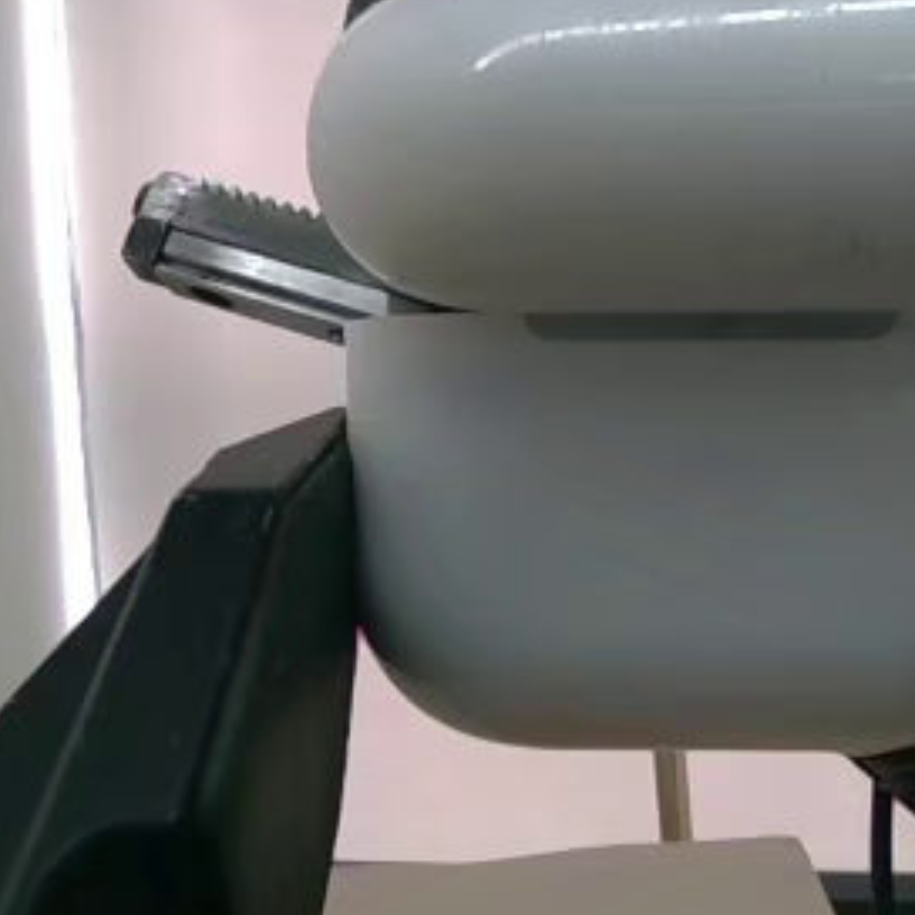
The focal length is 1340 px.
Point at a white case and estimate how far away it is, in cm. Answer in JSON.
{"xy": [708, 553], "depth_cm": 8.7}
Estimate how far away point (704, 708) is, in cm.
8.9
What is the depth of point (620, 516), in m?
0.087
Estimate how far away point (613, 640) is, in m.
0.088
